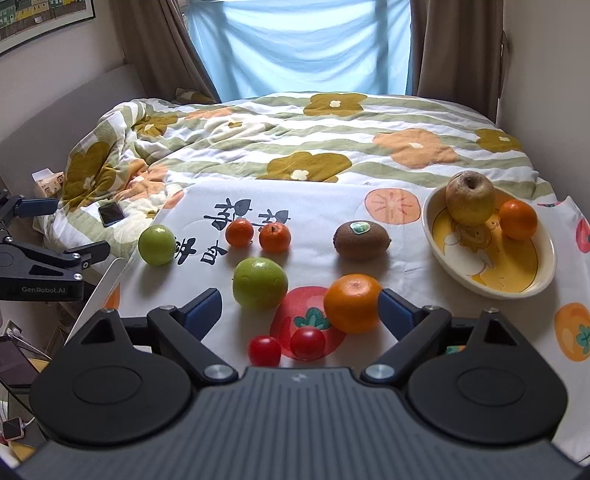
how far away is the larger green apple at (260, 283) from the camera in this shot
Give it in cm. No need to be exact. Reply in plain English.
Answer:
The larger green apple at (260, 283) appears at a camera distance of 25 centimetres.
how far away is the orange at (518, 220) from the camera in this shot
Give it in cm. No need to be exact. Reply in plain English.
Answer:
The orange at (518, 220) appears at a camera distance of 27 centimetres.
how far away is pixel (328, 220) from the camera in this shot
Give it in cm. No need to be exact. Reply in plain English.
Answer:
Pixel (328, 220) appears at a camera distance of 37 centimetres.
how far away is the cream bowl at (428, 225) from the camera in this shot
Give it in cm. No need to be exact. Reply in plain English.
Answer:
The cream bowl at (428, 225) appears at a camera distance of 29 centimetres.
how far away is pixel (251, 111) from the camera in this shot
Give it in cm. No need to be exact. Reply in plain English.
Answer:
Pixel (251, 111) appears at a camera distance of 117 centimetres.
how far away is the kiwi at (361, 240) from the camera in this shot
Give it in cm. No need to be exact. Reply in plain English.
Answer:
The kiwi at (361, 240) appears at a camera distance of 29 centimetres.
